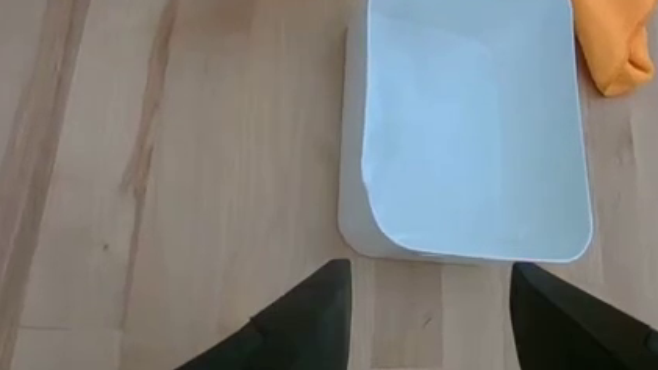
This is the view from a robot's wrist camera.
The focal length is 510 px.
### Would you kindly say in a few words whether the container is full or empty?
It looks empty.

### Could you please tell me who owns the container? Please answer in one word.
Unknown

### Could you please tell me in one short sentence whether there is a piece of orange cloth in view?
Yes, there is an orange cloth in view.

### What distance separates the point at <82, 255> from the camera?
That's 28.3 centimeters.

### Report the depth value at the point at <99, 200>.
Close to 29.2 centimeters.

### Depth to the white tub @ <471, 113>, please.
I'd estimate 37.0 centimeters.

